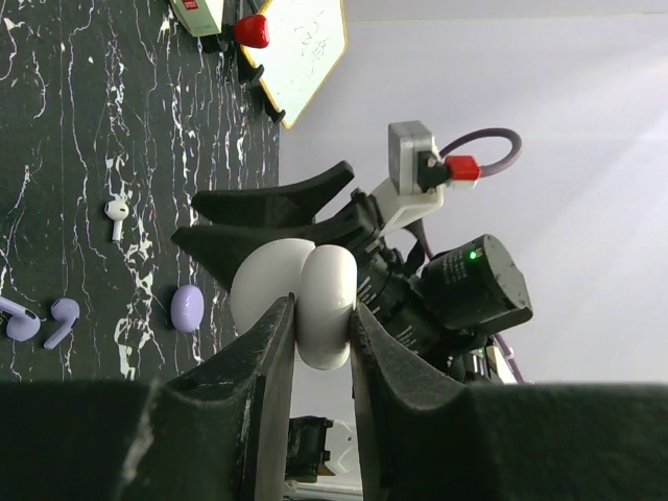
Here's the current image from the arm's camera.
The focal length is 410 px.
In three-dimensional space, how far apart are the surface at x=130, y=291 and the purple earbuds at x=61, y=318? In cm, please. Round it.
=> 9 centimeters.
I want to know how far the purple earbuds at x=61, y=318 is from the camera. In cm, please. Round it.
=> 26 centimeters.
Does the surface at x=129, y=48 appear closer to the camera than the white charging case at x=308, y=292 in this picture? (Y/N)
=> N.
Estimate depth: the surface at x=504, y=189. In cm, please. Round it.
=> 82 centimeters.
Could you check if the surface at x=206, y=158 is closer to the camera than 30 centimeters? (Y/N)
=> N.
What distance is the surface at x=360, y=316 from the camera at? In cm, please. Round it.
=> 13 centimeters.
